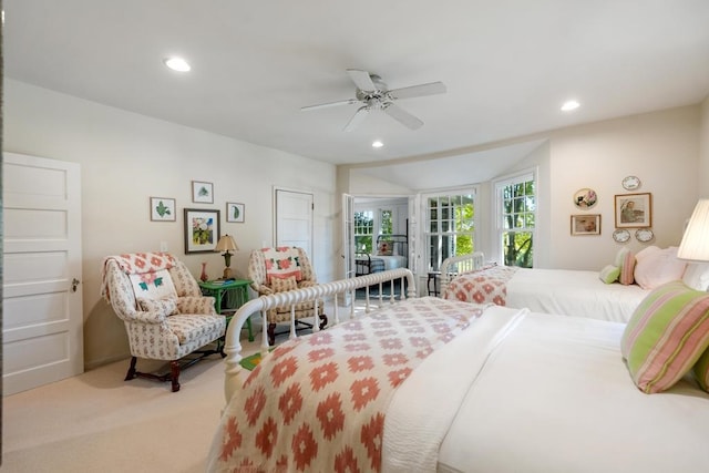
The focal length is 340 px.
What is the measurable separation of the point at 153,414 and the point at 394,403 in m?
2.08

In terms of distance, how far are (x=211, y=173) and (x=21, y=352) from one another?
7.58 feet

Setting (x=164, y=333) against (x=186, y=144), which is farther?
(x=186, y=144)

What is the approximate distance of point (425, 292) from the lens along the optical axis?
19.2ft

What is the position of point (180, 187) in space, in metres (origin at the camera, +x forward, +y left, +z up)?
(3.67, 1.91, 0.53)

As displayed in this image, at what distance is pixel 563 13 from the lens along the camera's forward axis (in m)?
1.92

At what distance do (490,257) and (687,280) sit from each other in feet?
10.2

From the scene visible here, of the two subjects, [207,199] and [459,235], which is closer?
[207,199]

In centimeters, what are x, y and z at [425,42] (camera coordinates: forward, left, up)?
(217, -46, 126)

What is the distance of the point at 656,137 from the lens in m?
3.35

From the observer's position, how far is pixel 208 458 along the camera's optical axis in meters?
1.35

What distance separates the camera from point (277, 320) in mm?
3500

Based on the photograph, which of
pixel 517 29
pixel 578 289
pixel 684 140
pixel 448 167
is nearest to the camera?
pixel 517 29

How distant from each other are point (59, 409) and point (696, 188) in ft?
18.6

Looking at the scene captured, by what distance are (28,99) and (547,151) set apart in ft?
16.7

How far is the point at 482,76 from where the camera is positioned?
103 inches

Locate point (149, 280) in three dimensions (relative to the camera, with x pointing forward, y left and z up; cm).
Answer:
(305, 187, -40)

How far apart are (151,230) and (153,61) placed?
1.72 meters

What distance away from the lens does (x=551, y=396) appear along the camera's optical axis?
1.10m

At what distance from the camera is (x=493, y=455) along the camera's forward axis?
36.3 inches

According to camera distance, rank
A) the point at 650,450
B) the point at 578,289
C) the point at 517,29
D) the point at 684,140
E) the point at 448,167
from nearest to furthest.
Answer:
the point at 650,450, the point at 517,29, the point at 578,289, the point at 684,140, the point at 448,167

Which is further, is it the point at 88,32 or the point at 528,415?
the point at 88,32

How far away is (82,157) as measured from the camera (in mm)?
2990
